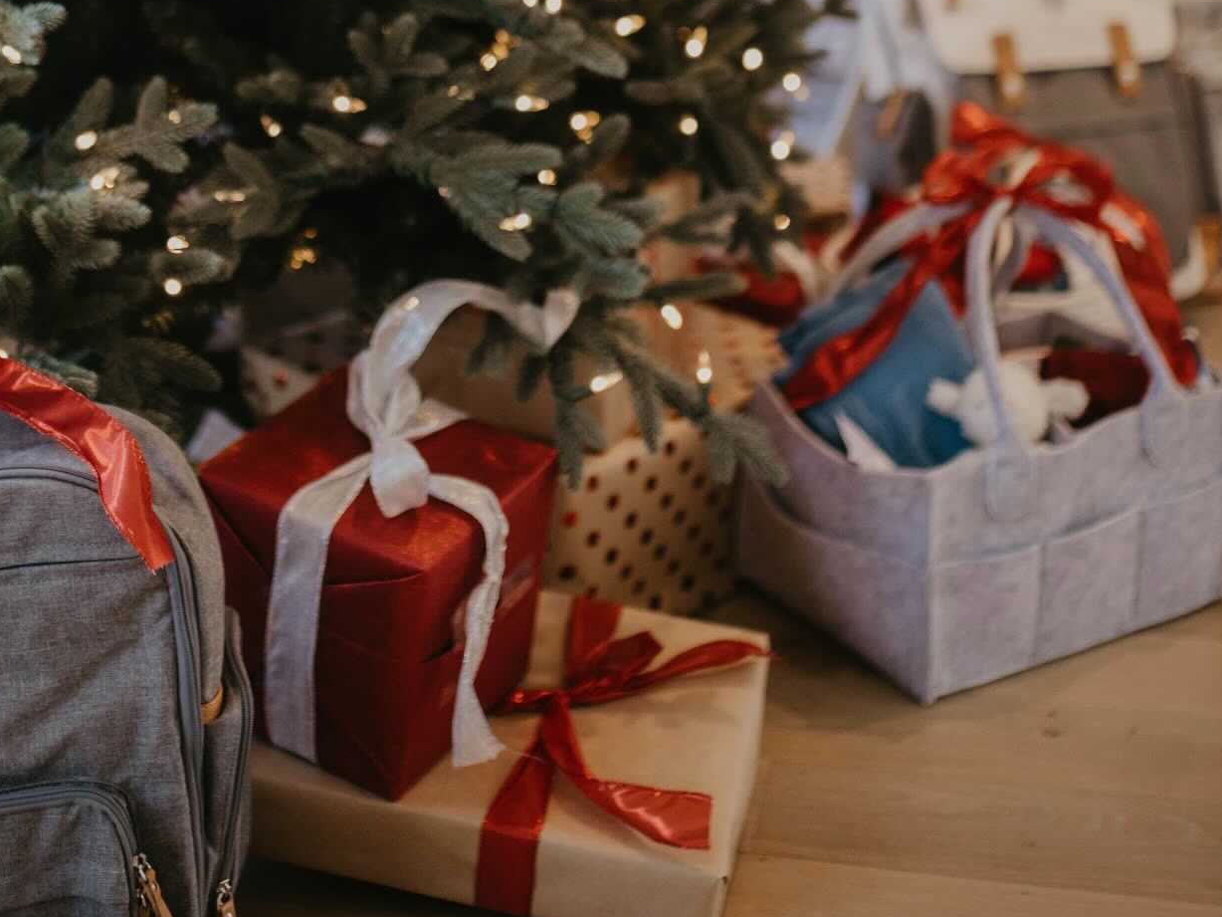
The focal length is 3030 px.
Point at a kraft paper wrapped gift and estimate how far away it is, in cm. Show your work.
Pixel: (573, 824)
Endpoints: (260, 852), (758, 753)
Span in the image = sqrt((758 - 260)^2 + (852 - 753)^2) = 508 px
Real span ≈ 32.1 cm
Depth = focal length * real span / span in the image = 3030 * 32.1 / 508 = 191.5 cm
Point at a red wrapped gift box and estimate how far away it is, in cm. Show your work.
Pixel: (384, 579)
Endpoints: (327, 376), (438, 758)
Span in the image = sqrt((438 - 327)^2 + (758 - 376)^2) = 398 px
Real span ≈ 25.1 cm
Depth = focal length * real span / span in the image = 3030 * 25.1 / 398 = 191.1 cm
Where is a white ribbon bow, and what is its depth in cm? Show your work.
Pixel: (397, 496)
Endpoints: (311, 760), (465, 282)
Span in the image = sqrt((465 - 311)^2 + (760 - 282)^2) = 502 px
Real span ≈ 31.9 cm
Depth = focal length * real span / span in the image = 3030 * 31.9 / 502 = 192.5 cm
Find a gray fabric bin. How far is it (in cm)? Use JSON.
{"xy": [1005, 516], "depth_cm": 208.6}
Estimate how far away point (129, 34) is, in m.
2.175
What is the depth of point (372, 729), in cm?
189.4
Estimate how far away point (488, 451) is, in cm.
198.5
